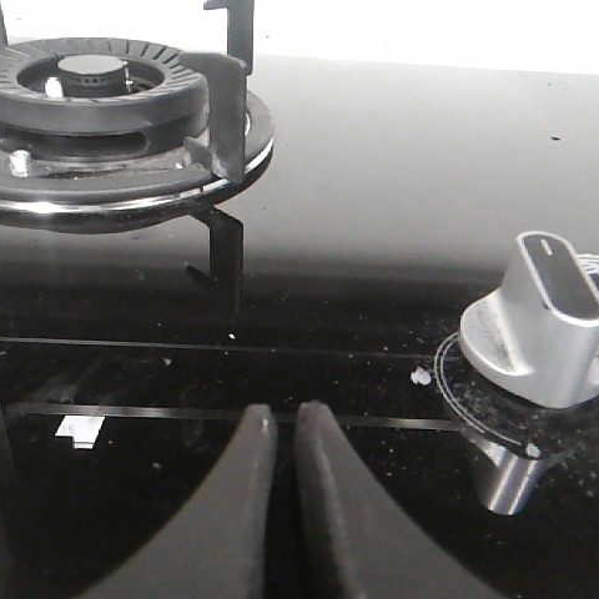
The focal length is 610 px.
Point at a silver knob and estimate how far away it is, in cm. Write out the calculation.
Pixel: (533, 337)
Endpoints: (506, 389), (587, 276)
Apparent span = sqrt((587 - 506)**2 + (389 - 276)**2) = 139 px
Real span ~ 3.6 cm
Distance = focal length * real span / apparent span = 610 * 3.6 / 139 = 15.8 cm
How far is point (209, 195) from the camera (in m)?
0.27
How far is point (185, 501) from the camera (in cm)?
14.4
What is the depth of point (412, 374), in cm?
18.4
